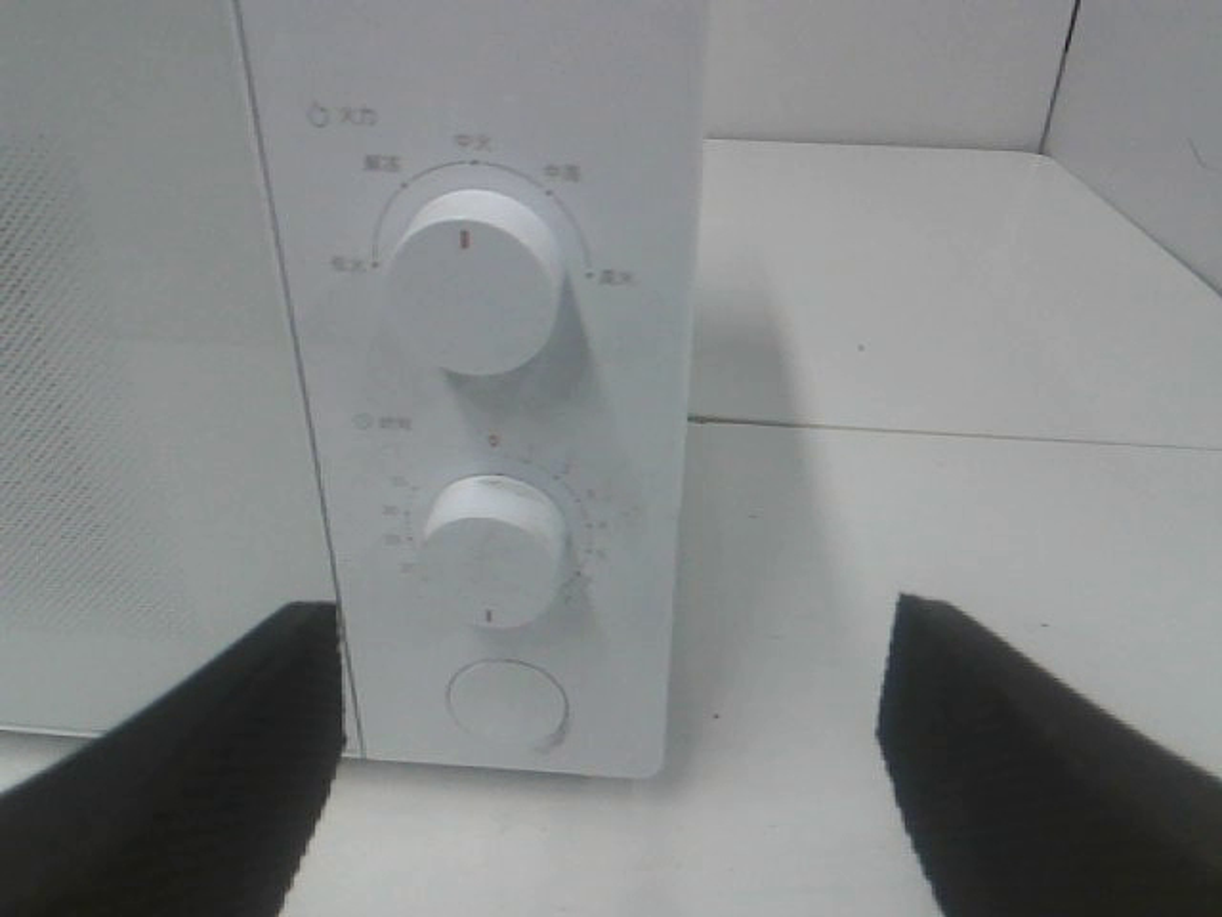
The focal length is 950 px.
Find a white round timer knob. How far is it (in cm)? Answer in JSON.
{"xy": [478, 272], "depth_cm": 19.9}
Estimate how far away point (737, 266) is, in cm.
71.9
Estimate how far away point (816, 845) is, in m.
0.299
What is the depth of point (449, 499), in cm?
24.0
